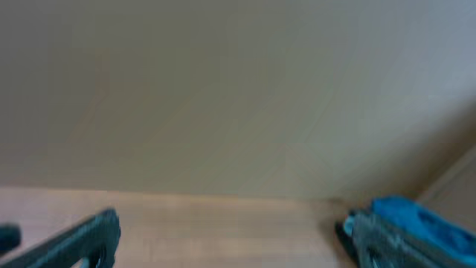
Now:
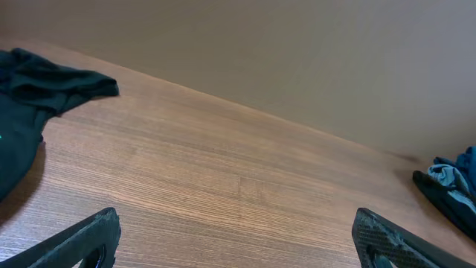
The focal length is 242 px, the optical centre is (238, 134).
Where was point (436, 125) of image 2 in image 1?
[350, 170]
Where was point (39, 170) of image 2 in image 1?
out of view
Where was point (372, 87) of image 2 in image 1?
[289, 154]
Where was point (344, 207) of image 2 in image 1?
out of view
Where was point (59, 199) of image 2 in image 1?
out of view
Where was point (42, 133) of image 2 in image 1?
out of view
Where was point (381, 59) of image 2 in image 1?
[290, 132]
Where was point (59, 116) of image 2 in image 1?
out of view
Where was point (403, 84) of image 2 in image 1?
[315, 147]
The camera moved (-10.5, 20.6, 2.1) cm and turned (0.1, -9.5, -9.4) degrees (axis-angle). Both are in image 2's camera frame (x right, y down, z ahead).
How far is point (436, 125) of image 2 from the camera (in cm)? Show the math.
In image 1: (350, 170)
Lens distortion: small
Corrected for the turn = (350, 170) rotated by (-0.1, 9.5, 9.4) degrees = (395, 197)
Shift in y = 197 − 125 = 72 px
Pixels from centre = 197 − 134 = 63 px
Depth = (focal length × move down − pixels from centre × move ahead) ÷ shift = (242 × 20.6 − 63 × 2.1) ÷ 72 = (4985.2 − 132.3) ÷ 72 = 4852.9 ÷ 72 = 67.4 cm
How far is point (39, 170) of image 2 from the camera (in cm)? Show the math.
In image 1: out of view, so can't triangulate
Depth ≈ 27.2 cm
